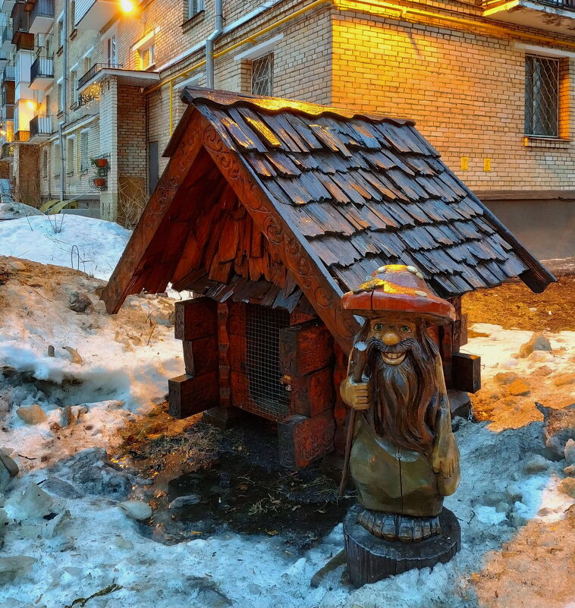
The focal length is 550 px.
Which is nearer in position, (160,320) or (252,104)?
(252,104)

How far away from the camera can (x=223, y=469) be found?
4.26 metres

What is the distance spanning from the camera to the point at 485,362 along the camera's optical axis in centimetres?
611

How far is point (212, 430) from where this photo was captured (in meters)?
4.88

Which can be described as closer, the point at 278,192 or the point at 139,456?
the point at 278,192

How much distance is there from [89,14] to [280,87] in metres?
10.9

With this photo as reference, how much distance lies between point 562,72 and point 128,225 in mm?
10349

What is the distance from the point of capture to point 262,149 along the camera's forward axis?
3.22 meters

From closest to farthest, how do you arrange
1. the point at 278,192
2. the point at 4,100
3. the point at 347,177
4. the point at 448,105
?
the point at 278,192 < the point at 347,177 < the point at 448,105 < the point at 4,100

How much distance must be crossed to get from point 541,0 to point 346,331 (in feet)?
32.8

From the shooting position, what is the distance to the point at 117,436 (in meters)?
4.72

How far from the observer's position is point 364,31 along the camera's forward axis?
855 centimetres

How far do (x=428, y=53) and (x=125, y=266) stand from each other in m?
7.57

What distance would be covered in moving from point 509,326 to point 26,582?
7090 millimetres

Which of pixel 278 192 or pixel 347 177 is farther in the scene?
pixel 347 177

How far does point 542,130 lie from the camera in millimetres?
11562

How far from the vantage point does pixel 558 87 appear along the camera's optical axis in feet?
37.8

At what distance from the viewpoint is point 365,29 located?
8.55 m

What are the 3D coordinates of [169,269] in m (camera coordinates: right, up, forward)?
(-0.97, 0.28, 4.53)

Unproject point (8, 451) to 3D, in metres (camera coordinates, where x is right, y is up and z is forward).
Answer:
(-2.09, -1.11, 4.15)

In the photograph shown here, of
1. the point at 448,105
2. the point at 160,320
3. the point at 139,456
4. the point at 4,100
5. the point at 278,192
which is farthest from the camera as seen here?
the point at 4,100

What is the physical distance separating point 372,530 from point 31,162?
2993 cm

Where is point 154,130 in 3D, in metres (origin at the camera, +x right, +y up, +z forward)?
(-3.71, 4.84, 15.37)
